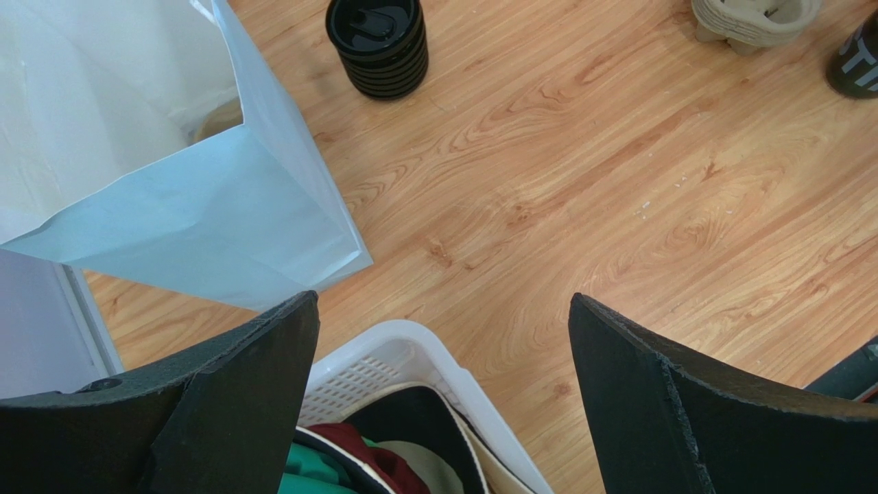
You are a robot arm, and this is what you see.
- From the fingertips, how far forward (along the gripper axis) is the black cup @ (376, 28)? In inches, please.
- 13.5 in along the approach axis.
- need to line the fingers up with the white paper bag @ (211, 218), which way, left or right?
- Looks like left.
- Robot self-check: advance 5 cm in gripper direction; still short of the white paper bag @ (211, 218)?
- yes
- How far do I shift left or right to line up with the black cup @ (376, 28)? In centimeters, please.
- I'd say 6.7 cm left.
